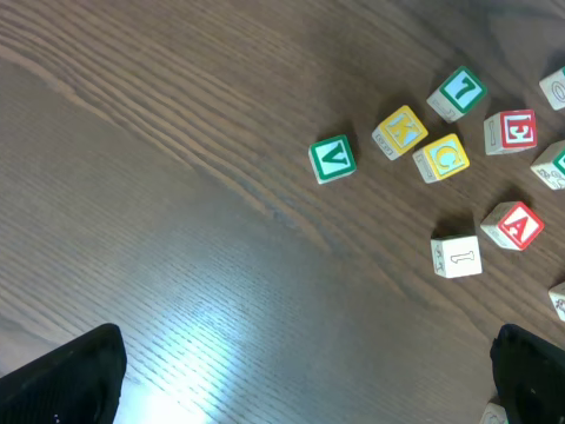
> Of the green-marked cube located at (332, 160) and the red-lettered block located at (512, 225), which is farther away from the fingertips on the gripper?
the red-lettered block
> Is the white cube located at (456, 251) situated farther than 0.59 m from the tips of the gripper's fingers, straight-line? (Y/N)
N
